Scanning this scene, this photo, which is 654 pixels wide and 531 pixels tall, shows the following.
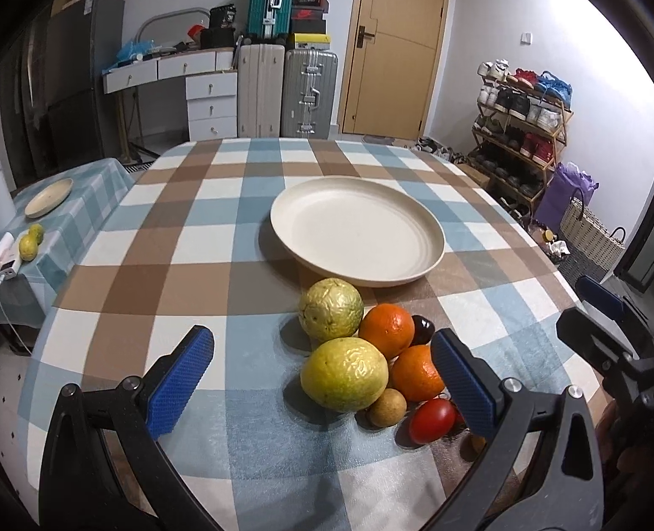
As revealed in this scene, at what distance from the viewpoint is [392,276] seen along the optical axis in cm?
28.8

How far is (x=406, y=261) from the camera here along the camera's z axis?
1.013 ft

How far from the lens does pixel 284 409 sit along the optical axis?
0.593 feet

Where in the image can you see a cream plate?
(356,228)

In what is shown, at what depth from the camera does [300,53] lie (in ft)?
4.632

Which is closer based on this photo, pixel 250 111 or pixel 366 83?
pixel 250 111

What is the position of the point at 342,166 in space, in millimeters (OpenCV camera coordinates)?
(32, -207, 520)

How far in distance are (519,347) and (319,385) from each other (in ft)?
0.818

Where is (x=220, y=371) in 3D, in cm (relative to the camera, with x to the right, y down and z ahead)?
(-8.9, 9.1, 19.4)

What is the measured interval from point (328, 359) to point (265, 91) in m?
1.953

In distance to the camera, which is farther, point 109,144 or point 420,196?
point 109,144

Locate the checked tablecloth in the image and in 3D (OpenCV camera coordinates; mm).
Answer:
[180, 241], at (-189, -29, 298)

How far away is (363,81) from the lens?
6.986 feet

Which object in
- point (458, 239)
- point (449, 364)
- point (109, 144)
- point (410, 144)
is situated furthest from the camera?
point (410, 144)

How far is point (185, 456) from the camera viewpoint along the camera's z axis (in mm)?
133

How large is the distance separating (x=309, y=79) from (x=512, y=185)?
66.58 inches

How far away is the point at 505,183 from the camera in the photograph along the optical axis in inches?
59.83

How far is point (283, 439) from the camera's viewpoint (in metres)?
0.162

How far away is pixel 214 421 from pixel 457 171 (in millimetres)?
765

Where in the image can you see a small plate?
[48, 196]

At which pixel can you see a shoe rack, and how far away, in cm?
(522, 127), 133.5 cm
